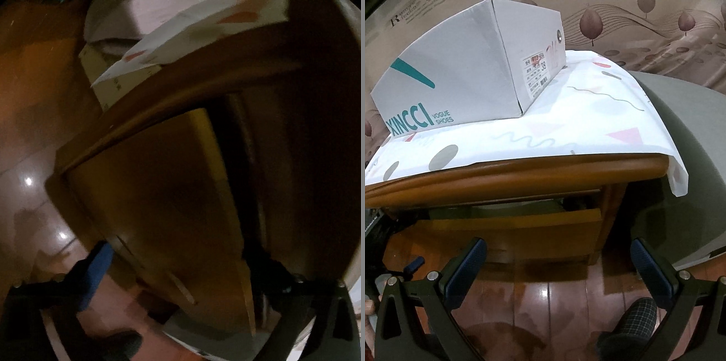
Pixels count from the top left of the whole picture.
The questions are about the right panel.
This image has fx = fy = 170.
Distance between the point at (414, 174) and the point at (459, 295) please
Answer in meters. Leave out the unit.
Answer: 0.113
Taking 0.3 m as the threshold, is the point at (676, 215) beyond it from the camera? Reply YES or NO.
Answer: NO
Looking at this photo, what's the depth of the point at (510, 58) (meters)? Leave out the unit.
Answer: 0.103
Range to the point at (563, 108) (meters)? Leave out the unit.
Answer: 0.138
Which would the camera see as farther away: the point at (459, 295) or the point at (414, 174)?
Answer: point at (414, 174)
